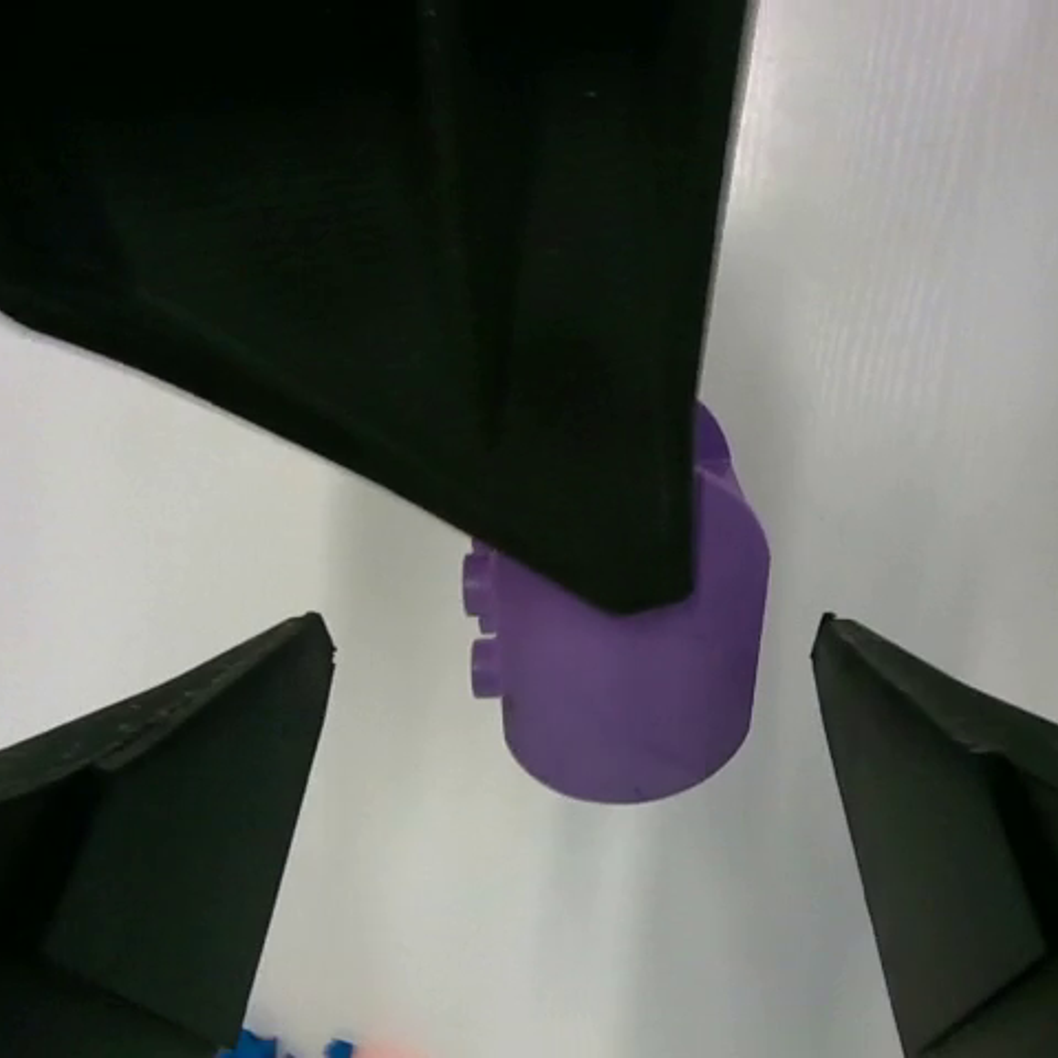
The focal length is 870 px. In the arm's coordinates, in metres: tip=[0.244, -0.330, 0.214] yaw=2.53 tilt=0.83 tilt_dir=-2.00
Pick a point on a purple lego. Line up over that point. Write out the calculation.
Purple lego: at (627, 710)
Where the gripper would land: (568, 637)
Error right in the image ≈ 0.014 m
Error up in the image ≈ -0.007 m
Image right, in the arm's axes = (cos(yaw), sin(yaw)) = (cos(2.53), sin(2.53)) = (-0.819, 0.574)
Image up, in the arm's axes = (-sin(yaw), cos(yaw)) = (-0.574, -0.819)
Move = error right * image right + error up * image up = 0.014 * (-0.819, 0.574) + (-0.007) * (-0.574, -0.819) = (-0.007, 0.014) m
Goal = tip + move = (0.244, -0.330) + (-0.007, 0.014) = (0.237, -0.316) m
Distance to move = sqrt((-0.007)^2 + 0.014^2) = 0.016 m
Lined up to begin with (within 0.02 m)? 0.016 < 0.02, so yes
